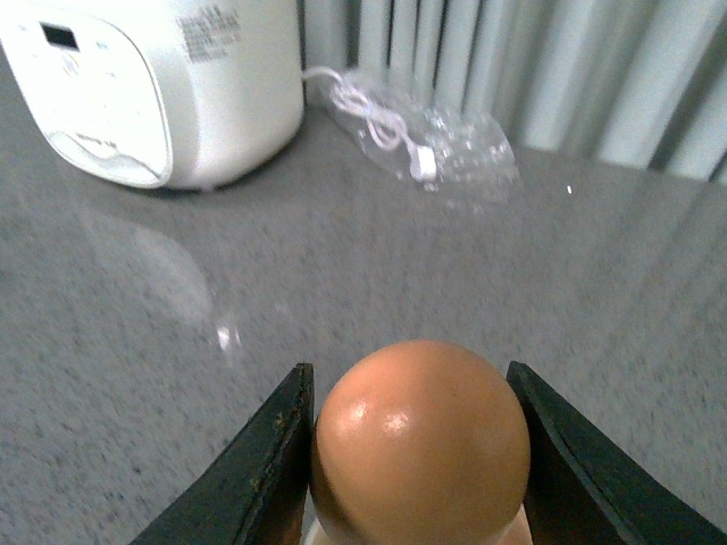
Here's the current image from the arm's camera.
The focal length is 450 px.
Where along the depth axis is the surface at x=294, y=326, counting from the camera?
about 304 millimetres
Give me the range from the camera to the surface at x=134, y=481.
about 222 millimetres
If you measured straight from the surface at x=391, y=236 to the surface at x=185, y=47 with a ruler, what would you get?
about 208 millimetres
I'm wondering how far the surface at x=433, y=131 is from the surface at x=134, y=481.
about 397 millimetres
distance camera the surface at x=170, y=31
about 306 millimetres
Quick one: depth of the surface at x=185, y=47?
about 315 millimetres
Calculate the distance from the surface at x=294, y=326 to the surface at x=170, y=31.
about 219 millimetres
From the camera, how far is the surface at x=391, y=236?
about 385 millimetres
